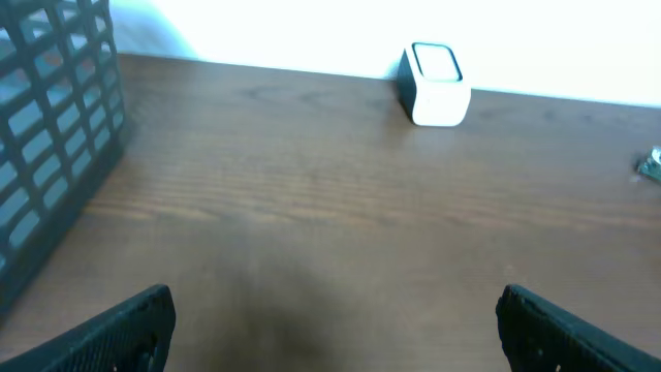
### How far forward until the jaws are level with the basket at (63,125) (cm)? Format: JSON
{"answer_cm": 17.6}

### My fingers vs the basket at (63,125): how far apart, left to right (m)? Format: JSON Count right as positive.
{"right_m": -0.205}

